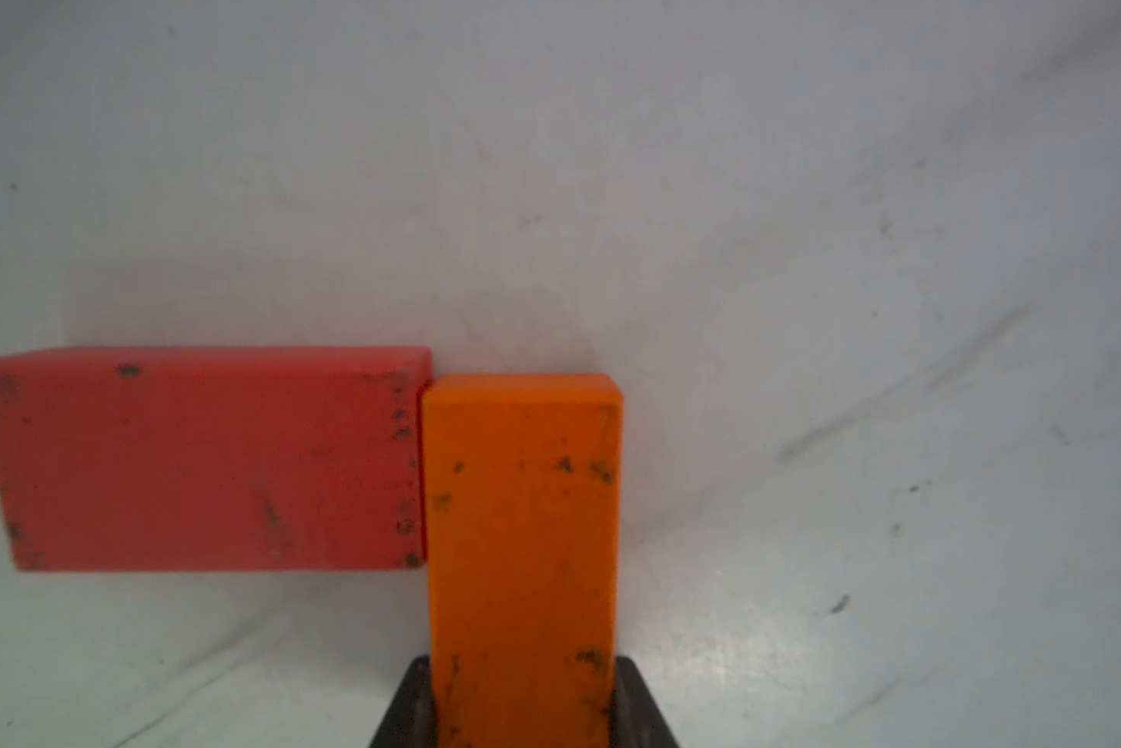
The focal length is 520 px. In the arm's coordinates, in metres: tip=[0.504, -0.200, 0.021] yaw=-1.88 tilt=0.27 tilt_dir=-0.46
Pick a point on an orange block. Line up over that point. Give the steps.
Orange block: at (520, 516)
Spot straight below the gripper: (514, 680)
Offset right in the image: about 0.001 m
Offset up in the image: about 0.037 m
Image right, in the arm's axes = (cos(yaw), sin(yaw)) = (cos(-1.88), sin(-1.88)) = (-0.304, -0.953)
Image up, in the arm's axes = (-sin(yaw), cos(yaw)) = (0.953, -0.304)
Move = offset right * image right + offset up * image up = 0.001 * (-0.304, -0.953) + 0.037 * (0.953, -0.304) = (0.035, -0.012) m
New position = tip + move = (0.504, -0.200) + (0.035, -0.012) = (0.539, -0.212) m
Distance to move = sqrt(0.035^2 + (-0.012)^2) = 0.037 m
Lined up already (within 0.02 m)? 0.037 >= 0.02, so no
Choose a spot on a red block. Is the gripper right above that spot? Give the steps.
Red block: at (206, 459)
Spot straight below the gripper: (514, 680)
Offset right in the image: about -0.044 m
Offset up in the image: about 0.045 m
Image right, in the arm's axes = (cos(yaw), sin(yaw)) = (cos(-1.88), sin(-1.88)) = (-0.304, -0.953)
Image up, in the arm's axes = (-sin(yaw), cos(yaw)) = (0.953, -0.304)
Move = offset right * image right + offset up * image up = -0.044 * (-0.304, -0.953) + 0.045 * (0.953, -0.304) = (0.056, 0.028) m
New position = tip + move = (0.504, -0.200) + (0.056, 0.028) = (0.560, -0.172) m
Distance to move = sqrt(0.056^2 + 0.028^2) = 0.063 m
Lined up (within 0.02 m)? 0.063 >= 0.02, so no
